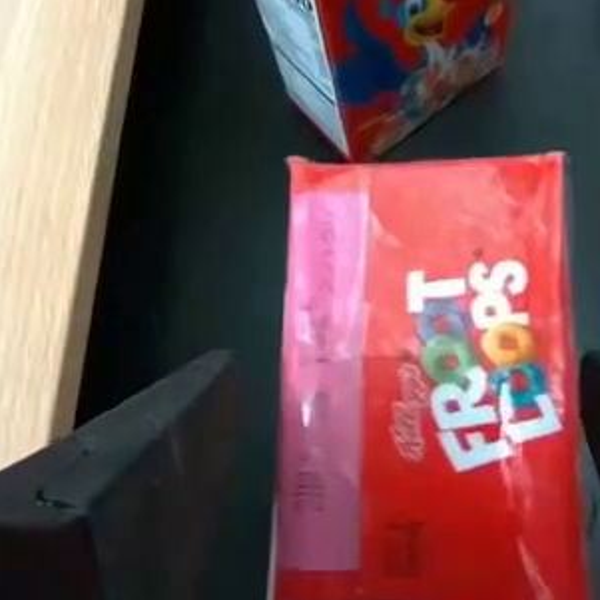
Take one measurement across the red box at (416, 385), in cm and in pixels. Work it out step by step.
Real size ≈ 4.1 cm
Edge pixels: (282, 385), (575, 385)
Size in pixels = 575 - 282 = 293 px
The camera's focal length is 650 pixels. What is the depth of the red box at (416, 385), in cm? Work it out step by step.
Distance = focal length × real size / size in pixels = 650 × 4.1 / 293 = 9.1 cm
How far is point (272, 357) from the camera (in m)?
0.217
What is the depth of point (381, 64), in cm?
19.0
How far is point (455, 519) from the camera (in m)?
0.085
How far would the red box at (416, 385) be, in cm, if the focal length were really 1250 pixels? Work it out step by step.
Distance = focal length × real size / size in pixels = 1250 × 4.1 / 293 = 17.5 cm
